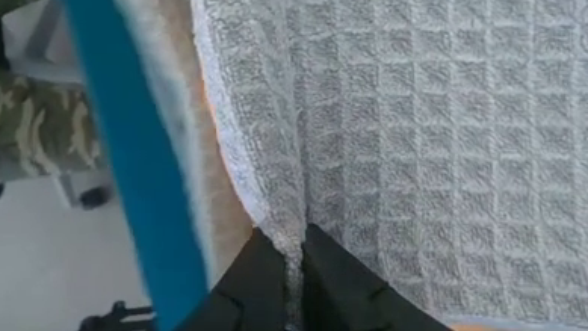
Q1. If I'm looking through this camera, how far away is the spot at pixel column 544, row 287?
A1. Around 6.3 inches.

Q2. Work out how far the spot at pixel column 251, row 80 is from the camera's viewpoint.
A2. Around 4.2 inches.

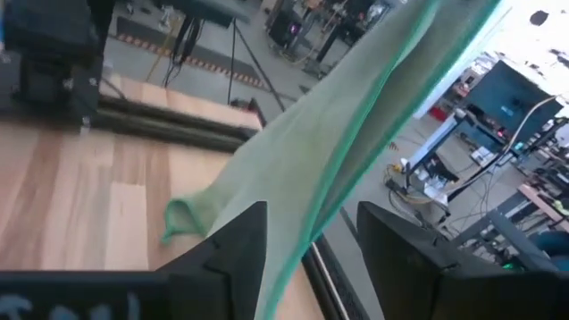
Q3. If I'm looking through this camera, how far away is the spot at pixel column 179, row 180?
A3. Around 17.8 inches.

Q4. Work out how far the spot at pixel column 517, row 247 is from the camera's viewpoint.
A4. Around 85.5 inches.

